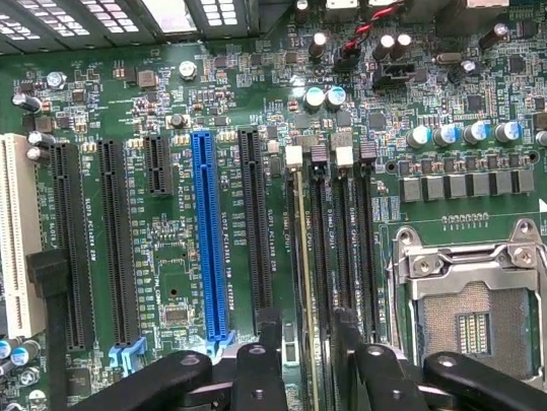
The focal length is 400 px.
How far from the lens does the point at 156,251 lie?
0.596 ft

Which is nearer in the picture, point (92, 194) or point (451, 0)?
point (451, 0)

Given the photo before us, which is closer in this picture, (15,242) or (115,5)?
(115,5)

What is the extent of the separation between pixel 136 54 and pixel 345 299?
145 millimetres

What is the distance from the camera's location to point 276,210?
18.1cm

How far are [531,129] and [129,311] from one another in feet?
0.658

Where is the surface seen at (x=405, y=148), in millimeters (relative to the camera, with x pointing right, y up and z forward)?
(60, 26, 180)

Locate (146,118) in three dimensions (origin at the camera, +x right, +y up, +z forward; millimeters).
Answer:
(-57, 39, 180)

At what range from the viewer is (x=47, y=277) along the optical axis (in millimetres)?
160

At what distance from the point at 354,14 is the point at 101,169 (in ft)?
0.420

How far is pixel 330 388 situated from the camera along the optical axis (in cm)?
18.1

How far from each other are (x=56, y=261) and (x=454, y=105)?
0.608 feet

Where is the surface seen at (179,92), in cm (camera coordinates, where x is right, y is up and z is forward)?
(-4.2, 5.1, 17.9)

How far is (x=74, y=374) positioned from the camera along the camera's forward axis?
18.3 cm

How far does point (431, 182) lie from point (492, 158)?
1.30 inches

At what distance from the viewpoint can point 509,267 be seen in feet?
0.591

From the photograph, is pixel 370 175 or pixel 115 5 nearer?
pixel 115 5

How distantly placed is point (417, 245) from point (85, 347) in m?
0.154

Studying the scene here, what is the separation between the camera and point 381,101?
0.590 feet

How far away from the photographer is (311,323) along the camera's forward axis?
179mm

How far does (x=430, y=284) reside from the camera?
17.7 cm
